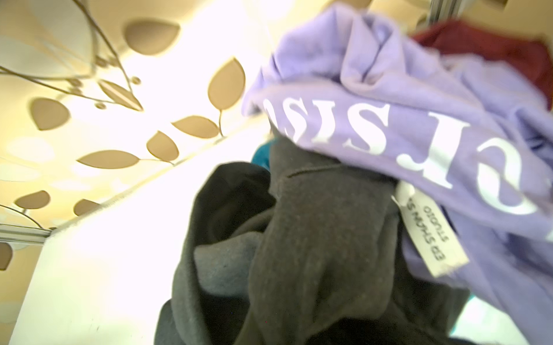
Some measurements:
How far from the camera would you say pixel (227, 26) is, in mm? A rough figure will do.
323
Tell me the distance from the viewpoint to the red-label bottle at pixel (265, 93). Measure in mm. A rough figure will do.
No red-label bottle in this image
So how far away from us is pixel (431, 111) in this picture, in mm? A rough figure will do.
92
Give a pixel on the lavender shirt, and its distance along the optical axis in mm.
(421, 118), 92 millimetres
